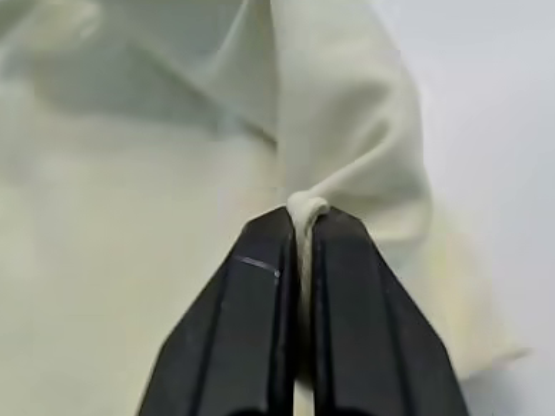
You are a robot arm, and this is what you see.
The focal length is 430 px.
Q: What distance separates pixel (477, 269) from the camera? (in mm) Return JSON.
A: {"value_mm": 149}
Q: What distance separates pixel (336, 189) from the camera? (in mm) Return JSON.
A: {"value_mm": 101}
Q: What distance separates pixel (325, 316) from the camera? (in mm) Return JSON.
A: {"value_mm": 64}
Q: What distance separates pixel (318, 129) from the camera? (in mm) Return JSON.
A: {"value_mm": 112}
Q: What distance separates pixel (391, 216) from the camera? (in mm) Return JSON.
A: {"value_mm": 106}
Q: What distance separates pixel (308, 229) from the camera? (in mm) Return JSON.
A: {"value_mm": 85}
